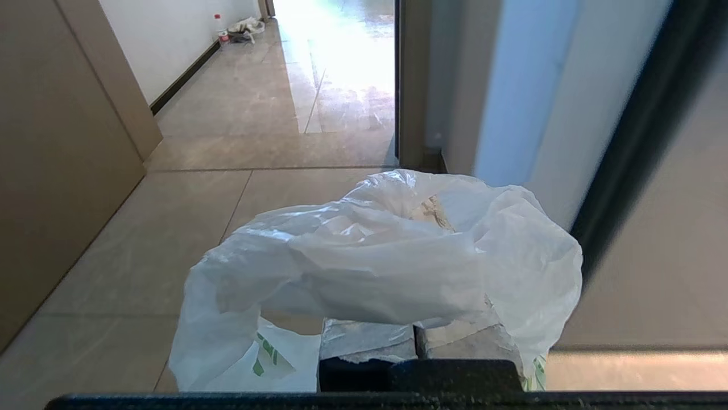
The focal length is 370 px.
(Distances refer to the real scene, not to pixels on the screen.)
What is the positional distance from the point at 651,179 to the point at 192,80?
85.38 inches

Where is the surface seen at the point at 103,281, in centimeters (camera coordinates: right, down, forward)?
(-70.7, 20.4, 99.4)

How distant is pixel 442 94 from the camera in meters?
1.131

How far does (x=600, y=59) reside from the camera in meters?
0.426

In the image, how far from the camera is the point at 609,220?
54.0 centimetres

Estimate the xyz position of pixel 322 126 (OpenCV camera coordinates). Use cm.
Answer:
(-17.6, -33.6, 156.1)

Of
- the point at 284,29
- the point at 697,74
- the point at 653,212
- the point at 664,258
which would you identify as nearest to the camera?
the point at 697,74

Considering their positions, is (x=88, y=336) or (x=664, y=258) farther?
(x=88, y=336)

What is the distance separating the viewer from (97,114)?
1.144m

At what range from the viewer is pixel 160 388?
2.580 ft

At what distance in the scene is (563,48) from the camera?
1.393 feet

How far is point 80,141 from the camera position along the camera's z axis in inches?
42.35

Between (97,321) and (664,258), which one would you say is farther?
(97,321)

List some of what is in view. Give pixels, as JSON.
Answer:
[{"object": "bag", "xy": [387, 268]}]

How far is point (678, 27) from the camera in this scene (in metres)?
0.383

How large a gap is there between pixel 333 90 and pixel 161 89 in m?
0.856

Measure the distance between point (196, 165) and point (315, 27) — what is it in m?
1.749

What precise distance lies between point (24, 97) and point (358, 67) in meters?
1.481
